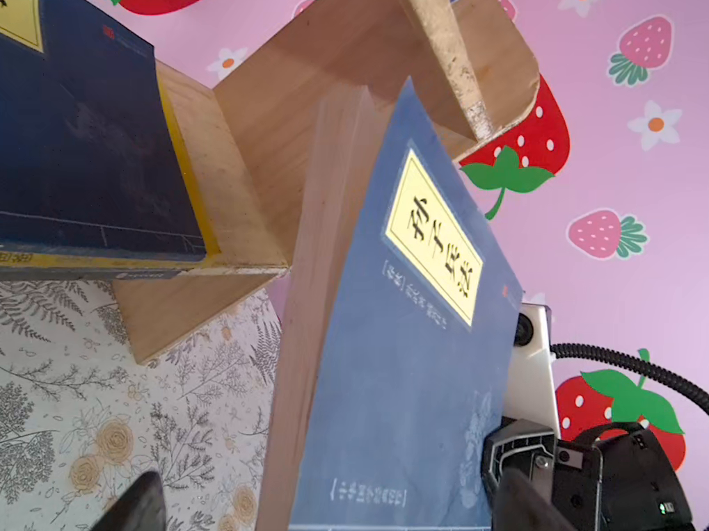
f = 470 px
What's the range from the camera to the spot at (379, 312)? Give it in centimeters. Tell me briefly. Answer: Roughly 14.7 cm from the viewpoint.
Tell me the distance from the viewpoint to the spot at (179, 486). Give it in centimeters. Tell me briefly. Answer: The spot at (179, 486) sits about 49.6 cm away.
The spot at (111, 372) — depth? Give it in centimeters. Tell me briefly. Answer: Its depth is about 48.3 cm.
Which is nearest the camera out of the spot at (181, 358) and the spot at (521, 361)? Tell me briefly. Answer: The spot at (521, 361), I think.
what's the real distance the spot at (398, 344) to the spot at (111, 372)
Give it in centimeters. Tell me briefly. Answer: Estimated: 42.6 cm.
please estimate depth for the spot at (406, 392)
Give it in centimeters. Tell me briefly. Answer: Depth: 16.9 cm.
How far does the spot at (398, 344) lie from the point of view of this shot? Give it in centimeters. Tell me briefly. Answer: Around 16.1 cm.
